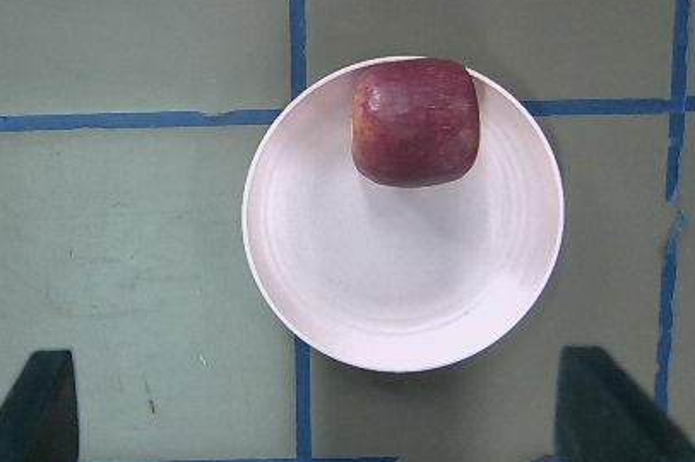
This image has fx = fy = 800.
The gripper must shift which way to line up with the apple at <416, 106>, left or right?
Right
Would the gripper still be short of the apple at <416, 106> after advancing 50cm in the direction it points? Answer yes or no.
No
